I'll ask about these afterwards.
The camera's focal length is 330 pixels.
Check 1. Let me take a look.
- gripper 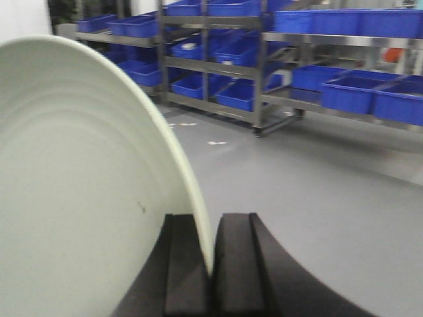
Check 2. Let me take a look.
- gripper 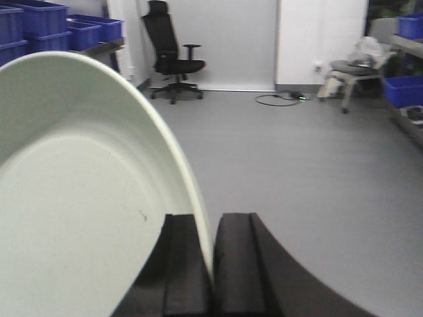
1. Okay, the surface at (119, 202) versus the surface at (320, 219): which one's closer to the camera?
surface at (119, 202)
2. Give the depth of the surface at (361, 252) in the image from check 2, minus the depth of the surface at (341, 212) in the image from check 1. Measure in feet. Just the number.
-1.2
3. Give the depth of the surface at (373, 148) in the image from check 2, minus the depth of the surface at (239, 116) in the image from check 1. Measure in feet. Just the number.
-1.8
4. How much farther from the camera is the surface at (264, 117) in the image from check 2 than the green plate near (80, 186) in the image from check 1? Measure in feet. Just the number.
10.2
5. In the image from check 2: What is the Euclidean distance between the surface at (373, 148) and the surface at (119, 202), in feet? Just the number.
8.5
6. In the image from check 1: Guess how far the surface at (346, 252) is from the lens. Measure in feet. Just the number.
5.1
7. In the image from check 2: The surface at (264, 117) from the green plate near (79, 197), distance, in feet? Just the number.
10.5
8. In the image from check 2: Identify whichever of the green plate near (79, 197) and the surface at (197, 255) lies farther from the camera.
green plate near (79, 197)
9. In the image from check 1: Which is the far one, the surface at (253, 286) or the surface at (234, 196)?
surface at (234, 196)
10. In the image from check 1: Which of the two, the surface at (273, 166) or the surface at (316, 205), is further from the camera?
surface at (273, 166)
